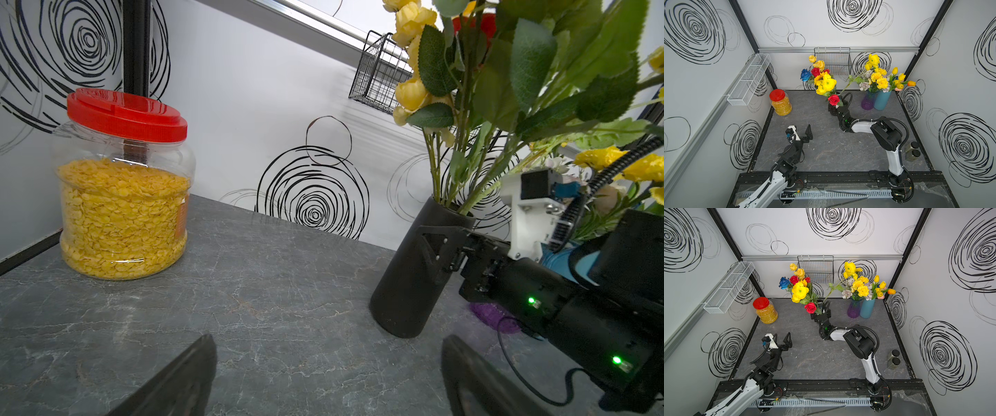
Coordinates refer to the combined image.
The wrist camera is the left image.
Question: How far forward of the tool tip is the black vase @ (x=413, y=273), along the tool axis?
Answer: Approx. 20.9 cm

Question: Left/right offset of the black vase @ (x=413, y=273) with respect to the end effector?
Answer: 12.6 cm to the right

